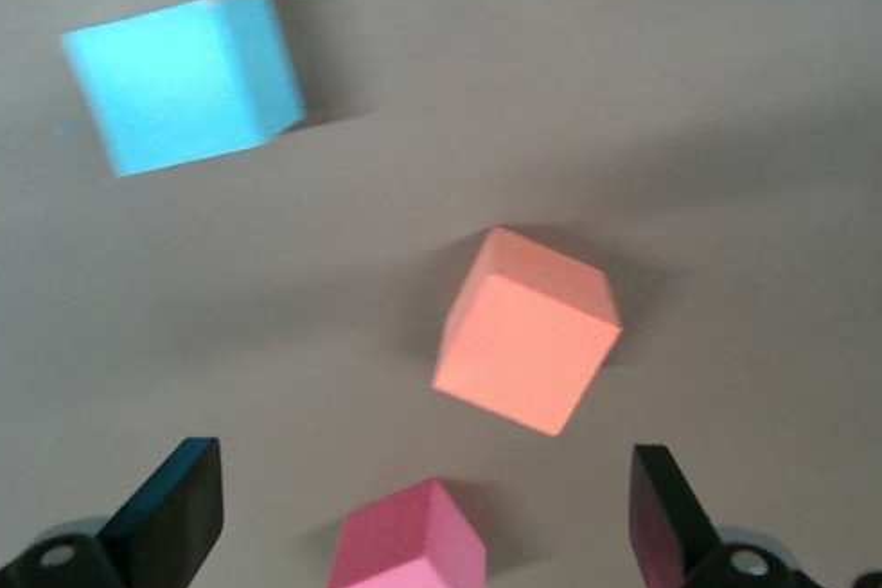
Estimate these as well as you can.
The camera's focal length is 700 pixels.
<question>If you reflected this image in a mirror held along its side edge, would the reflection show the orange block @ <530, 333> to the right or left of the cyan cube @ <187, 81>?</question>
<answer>left</answer>
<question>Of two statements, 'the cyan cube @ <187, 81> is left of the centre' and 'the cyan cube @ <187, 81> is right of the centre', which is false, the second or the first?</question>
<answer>the second</answer>
